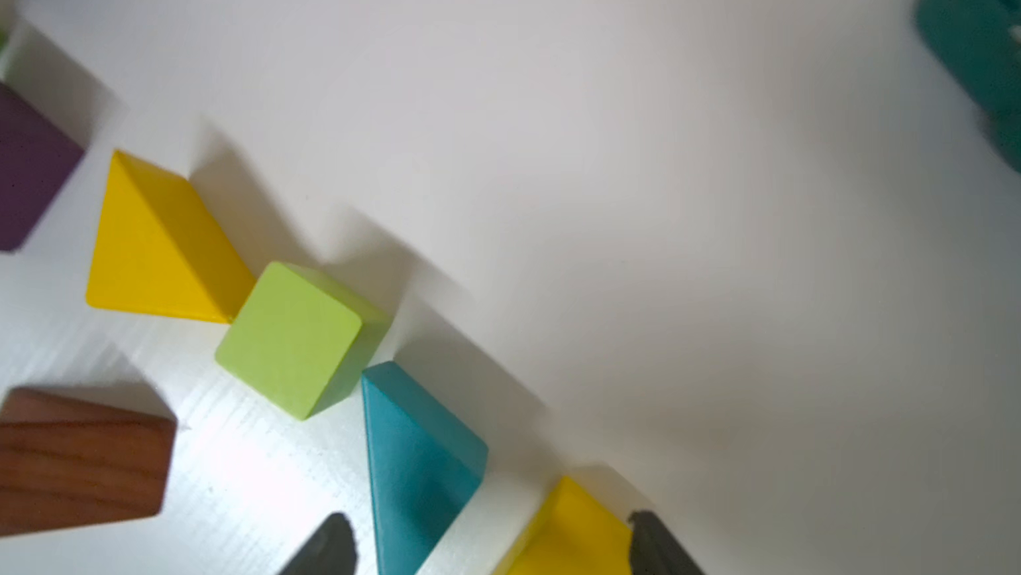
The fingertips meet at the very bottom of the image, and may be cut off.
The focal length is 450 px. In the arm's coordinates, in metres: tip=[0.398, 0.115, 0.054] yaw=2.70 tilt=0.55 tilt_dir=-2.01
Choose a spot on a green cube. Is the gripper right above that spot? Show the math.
Green cube: at (305, 333)
Spot straight below the gripper: (488, 470)
Error right in the image ≈ -0.049 m
Error up in the image ≈ 0.040 m
Image right, in the arm's axes = (cos(yaw), sin(yaw)) = (cos(2.70), sin(2.70)) = (-0.904, 0.427)
Image up, in the arm's axes = (-sin(yaw), cos(yaw)) = (-0.427, -0.904)
Move = error right * image right + error up * image up = -0.049 * (-0.904, 0.427) + 0.040 * (-0.427, -0.904) = (0.027, -0.057) m
Target = tip + move = (0.398, 0.115) + (0.027, -0.057) = (0.425, 0.058) m
Distance to move = sqrt(0.027^2 + (-0.057)^2) = 0.063 m
Lined up (within 0.02 m)? 0.063 >= 0.02, so no
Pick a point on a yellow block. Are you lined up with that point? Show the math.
Yellow block: at (168, 266)
Spot straight below the gripper: (488, 470)
Error right in the image ≈ -0.088 m
Error up in the image ≈ 0.057 m
Image right, in the arm's axes = (cos(yaw), sin(yaw)) = (cos(2.70), sin(2.70)) = (-0.904, 0.427)
Image up, in the arm's axes = (-sin(yaw), cos(yaw)) = (-0.427, -0.904)
Move = error right * image right + error up * image up = -0.088 * (-0.904, 0.427) + 0.057 * (-0.427, -0.904) = (0.055, -0.089) m
Target = tip + move = (0.398, 0.115) + (0.055, -0.089) = (0.453, 0.026) m
Distance to move = sqrt(0.055^2 + (-0.089)^2) = 0.105 m
Lined up (within 0.02 m)? 0.105 >= 0.02, so no
